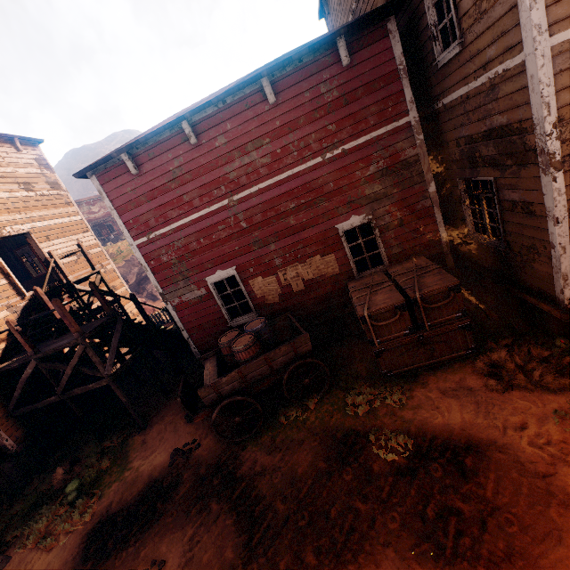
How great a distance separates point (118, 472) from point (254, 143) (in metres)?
9.01

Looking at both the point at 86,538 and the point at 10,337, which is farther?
the point at 10,337

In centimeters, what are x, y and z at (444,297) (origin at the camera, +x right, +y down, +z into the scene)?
(328, 26, 584)

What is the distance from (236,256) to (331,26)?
12070 millimetres

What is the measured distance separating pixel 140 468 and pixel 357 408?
563 cm

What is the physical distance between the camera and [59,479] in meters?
7.67

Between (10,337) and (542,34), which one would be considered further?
(10,337)

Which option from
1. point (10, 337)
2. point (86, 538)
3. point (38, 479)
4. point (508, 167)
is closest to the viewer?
point (508, 167)

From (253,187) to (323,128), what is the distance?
2182mm

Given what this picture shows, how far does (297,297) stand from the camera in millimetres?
8297

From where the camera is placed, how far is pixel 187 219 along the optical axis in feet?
25.4

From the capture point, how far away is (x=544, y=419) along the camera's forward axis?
4.45 metres

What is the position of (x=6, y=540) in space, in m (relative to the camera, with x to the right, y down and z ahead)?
(-6.55, 6.01, 6.71)

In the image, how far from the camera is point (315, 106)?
6602 millimetres

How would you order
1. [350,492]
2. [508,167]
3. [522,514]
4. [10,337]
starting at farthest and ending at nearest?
[10,337]
[508,167]
[350,492]
[522,514]

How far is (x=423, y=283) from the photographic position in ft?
20.1

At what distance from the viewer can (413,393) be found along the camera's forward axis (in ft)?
19.3

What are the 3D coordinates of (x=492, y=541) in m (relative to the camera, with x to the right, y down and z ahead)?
(2.52, 3.11, 3.46)

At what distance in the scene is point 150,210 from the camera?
7746 mm

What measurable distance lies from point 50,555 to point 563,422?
9.79m

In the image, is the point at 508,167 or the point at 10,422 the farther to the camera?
the point at 10,422

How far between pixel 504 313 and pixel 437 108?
503 centimetres

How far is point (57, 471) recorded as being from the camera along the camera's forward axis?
25.6 ft
